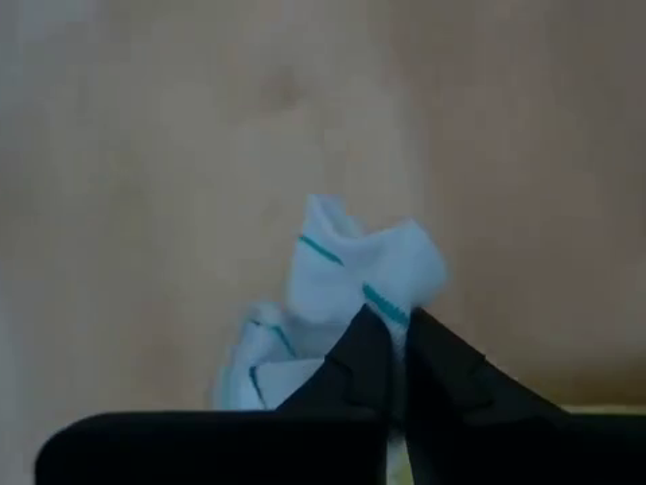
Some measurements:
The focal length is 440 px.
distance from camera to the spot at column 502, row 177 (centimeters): 19
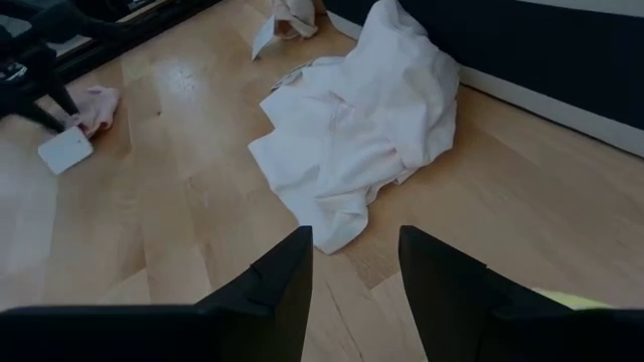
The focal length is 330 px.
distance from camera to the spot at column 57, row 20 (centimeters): 32
